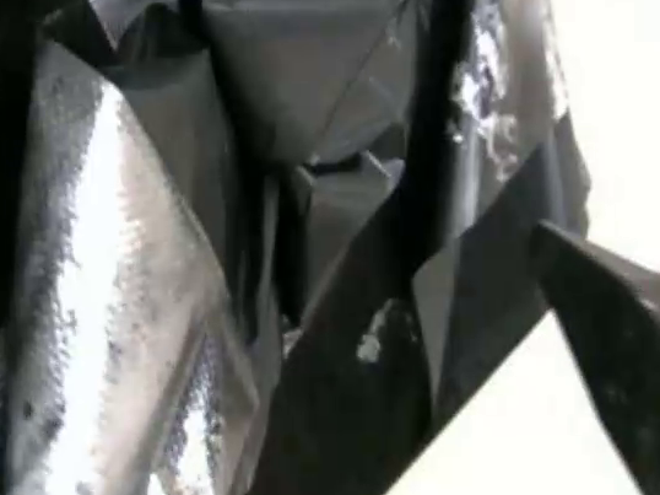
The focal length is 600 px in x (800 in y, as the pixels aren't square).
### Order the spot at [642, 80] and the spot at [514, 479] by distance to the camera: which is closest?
the spot at [642, 80]

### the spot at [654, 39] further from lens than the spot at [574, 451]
no

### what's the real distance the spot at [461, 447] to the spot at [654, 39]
approx. 15.3 centimeters

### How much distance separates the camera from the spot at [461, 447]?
approx. 28.8 centimeters

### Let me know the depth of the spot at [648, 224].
approx. 25.4 centimeters

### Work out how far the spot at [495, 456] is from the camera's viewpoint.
approx. 28.7 centimeters

